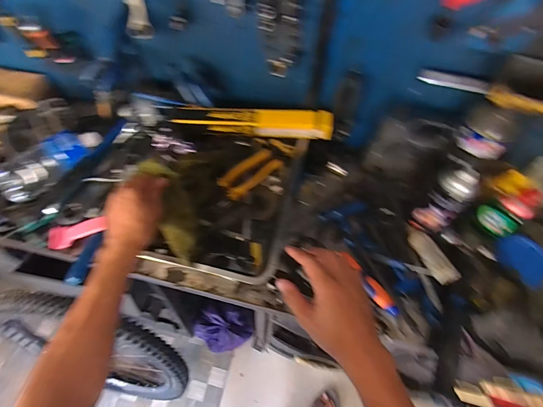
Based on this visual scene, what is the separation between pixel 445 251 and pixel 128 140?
72.9 centimetres

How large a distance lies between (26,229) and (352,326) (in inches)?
26.39

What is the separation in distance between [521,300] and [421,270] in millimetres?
163

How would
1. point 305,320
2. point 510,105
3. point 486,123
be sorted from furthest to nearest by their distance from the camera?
point 486,123 > point 510,105 > point 305,320

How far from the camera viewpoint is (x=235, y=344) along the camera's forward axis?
50.07 inches

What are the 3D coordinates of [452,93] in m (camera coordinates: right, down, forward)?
(0.312, -0.190, 0.560)

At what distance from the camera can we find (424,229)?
67.5 centimetres

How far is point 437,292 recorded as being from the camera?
0.605 metres

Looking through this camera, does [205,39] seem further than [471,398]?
No

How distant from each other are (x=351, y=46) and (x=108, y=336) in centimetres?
59.4

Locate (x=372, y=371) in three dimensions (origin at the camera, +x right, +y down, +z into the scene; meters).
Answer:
(0.111, 0.185, 0.353)

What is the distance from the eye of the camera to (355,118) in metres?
0.690

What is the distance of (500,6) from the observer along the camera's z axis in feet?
1.479

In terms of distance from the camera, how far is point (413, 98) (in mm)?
611

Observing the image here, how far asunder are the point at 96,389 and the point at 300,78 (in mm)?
597

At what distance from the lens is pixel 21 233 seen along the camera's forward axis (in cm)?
63.6

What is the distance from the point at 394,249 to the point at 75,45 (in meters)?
0.806

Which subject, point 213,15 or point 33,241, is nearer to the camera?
point 213,15

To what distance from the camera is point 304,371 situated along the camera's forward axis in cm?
127.8

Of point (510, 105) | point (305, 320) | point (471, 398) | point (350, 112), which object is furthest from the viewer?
point (471, 398)

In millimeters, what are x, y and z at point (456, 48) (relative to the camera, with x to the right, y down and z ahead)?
(285, -242, 503)

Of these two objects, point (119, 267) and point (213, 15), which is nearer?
point (119, 267)

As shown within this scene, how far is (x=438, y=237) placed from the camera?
0.662 m
